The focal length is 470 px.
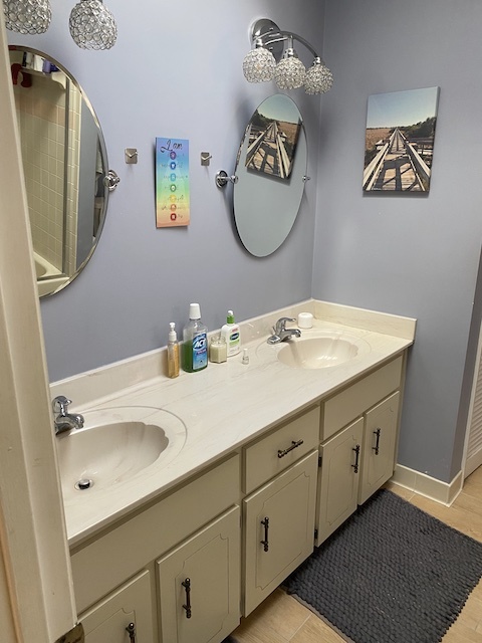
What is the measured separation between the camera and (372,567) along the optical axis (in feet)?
5.88

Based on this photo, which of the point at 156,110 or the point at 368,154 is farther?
the point at 368,154

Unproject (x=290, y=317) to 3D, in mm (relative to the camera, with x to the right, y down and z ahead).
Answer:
(233, -16, 2205)

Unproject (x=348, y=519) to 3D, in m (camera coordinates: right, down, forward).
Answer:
(0.47, 0.86, 2.03)

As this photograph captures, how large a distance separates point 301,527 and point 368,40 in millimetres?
1952

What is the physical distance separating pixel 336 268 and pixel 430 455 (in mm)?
961

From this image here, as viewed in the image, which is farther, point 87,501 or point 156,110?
point 156,110

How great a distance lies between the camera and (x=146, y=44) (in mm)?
1417

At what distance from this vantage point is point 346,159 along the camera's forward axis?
2.15 metres

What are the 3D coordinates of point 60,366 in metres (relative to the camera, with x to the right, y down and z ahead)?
(-0.53, 0.13, 1.37)

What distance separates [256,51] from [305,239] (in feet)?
2.92

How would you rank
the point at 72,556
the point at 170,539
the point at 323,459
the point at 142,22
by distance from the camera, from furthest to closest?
the point at 323,459
the point at 142,22
the point at 170,539
the point at 72,556

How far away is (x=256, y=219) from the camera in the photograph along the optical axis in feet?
6.33

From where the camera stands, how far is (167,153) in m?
1.53

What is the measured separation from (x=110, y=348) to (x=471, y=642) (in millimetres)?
1498

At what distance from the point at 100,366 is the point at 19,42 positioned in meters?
0.89

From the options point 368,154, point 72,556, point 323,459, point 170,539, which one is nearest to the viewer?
point 72,556

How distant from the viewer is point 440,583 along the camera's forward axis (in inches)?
68.1

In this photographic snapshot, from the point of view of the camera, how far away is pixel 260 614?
160 centimetres

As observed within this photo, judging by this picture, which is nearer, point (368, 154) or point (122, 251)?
point (122, 251)

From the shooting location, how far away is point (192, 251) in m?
1.70

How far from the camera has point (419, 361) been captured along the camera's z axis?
2.10 metres

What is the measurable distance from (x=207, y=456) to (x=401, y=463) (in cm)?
140
